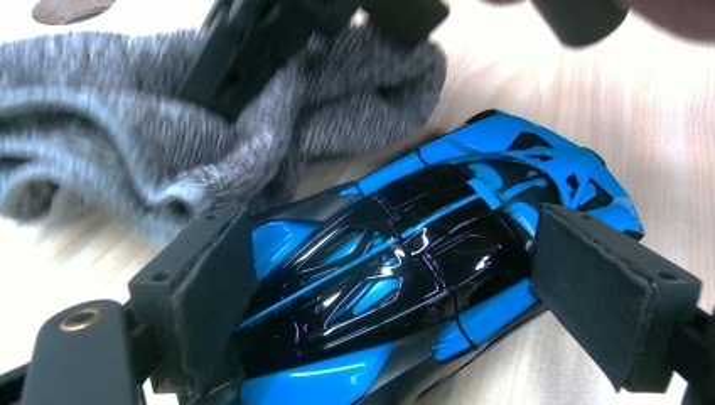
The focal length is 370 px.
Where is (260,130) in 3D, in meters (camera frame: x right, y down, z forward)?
(-0.032, -0.023, 0.119)

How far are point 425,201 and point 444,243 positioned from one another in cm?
1.5

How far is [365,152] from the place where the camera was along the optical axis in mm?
160

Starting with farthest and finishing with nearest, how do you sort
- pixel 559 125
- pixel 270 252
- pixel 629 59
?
pixel 629 59
pixel 559 125
pixel 270 252

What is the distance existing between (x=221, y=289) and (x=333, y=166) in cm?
9.2

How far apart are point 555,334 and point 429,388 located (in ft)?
0.16

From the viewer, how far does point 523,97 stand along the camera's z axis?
18.2 centimetres

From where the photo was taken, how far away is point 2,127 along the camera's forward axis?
0.11m

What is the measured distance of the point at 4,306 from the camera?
12.3 centimetres

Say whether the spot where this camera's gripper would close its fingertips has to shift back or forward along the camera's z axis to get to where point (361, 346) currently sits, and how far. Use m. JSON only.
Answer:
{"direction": "back", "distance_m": 0.024}

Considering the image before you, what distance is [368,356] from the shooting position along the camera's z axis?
89 millimetres

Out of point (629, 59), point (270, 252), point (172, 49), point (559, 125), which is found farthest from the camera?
point (629, 59)

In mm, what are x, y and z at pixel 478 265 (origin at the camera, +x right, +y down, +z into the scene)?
(33, 17, 100)

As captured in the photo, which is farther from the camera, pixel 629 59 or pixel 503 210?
pixel 629 59

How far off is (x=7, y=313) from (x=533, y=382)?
0.562 ft

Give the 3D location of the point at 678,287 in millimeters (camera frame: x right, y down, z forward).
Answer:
(50, 13, 57)

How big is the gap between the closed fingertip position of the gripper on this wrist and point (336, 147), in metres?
0.04

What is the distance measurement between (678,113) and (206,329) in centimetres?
22.1

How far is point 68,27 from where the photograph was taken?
0.22m

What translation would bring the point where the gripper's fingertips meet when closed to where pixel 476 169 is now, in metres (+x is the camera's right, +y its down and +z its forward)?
(0.029, -0.018, 0.007)

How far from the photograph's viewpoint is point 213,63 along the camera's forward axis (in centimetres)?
11.3

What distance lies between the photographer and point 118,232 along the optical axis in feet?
0.46

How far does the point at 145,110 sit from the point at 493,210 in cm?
10.6

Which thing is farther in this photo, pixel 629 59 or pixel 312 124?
pixel 629 59

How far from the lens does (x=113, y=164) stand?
0.11m

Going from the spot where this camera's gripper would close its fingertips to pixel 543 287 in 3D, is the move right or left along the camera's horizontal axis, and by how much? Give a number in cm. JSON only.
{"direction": "right", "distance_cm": 3.4}

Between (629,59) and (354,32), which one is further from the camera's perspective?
(629,59)
